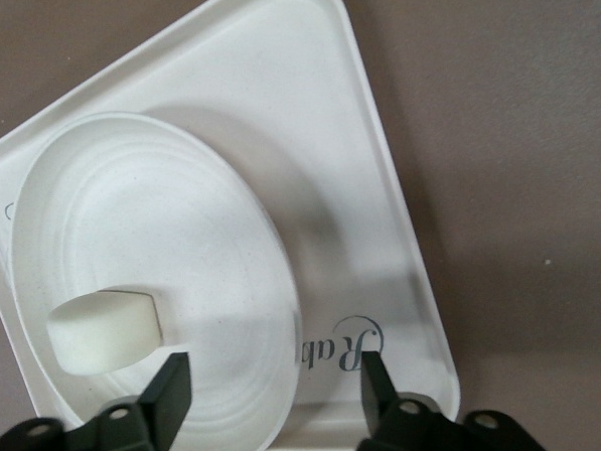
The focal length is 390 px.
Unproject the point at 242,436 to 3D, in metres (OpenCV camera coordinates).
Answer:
(-0.032, 0.117, 0.214)

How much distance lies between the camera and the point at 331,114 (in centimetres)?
17.2

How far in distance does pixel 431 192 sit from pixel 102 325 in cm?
17.7

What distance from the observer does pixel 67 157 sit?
21.4 centimetres

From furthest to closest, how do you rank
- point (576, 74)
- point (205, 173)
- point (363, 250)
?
point (205, 173) > point (363, 250) > point (576, 74)

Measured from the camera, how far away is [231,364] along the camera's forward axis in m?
0.223

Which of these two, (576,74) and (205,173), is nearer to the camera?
(576,74)

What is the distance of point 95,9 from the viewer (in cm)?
21.9

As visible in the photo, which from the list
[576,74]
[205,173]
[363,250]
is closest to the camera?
[576,74]

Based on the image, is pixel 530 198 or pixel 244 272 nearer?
pixel 530 198

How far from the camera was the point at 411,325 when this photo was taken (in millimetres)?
177

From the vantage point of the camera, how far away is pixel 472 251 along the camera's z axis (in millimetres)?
162

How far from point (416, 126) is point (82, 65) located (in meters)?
0.199

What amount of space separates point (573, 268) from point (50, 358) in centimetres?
29.2

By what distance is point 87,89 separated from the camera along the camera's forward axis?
8.56 inches

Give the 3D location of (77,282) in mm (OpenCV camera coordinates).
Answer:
(-149, 38, 257)

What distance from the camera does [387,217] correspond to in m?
0.171

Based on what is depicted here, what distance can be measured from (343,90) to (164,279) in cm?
14.8

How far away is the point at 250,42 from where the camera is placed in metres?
0.183

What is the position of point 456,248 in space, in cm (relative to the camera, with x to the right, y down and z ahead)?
(6.6, 1.0, 16.5)

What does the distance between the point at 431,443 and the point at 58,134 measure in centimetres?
21.5

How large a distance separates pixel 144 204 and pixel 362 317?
13.8cm
